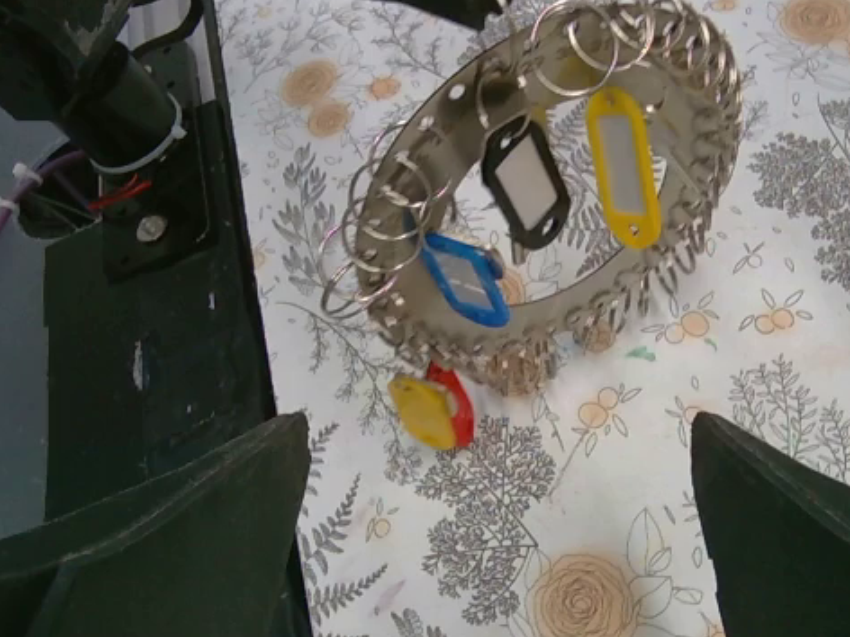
is the gripper right of the yellow key near 616,125
No.
what's the forward distance to the black-framed key tag from the fingertips along the approach axis
Use a full sentence.
In the gripper's forward direction, the gap from the tips to the black-framed key tag measures 7.8cm.
How far must I push the gripper forward so the fingertips line up with the yellow key near 616,125? Use a full sentence.
Looking down the gripper's axis, the fingertips are behind the yellow key near 616,125 by 8.9cm.
